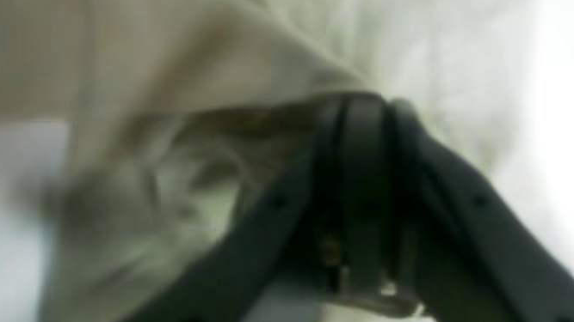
In this photo, of the spot at pixel (0, 309) and the spot at pixel (253, 258), the one closer to the camera is the spot at pixel (253, 258).
The 3D distance between the spot at pixel (253, 258) and the spot at pixel (213, 302) comes to 1.0 cm.
The vector from the spot at pixel (202, 318) to the spot at pixel (0, 309) has a length of 13.9 cm.
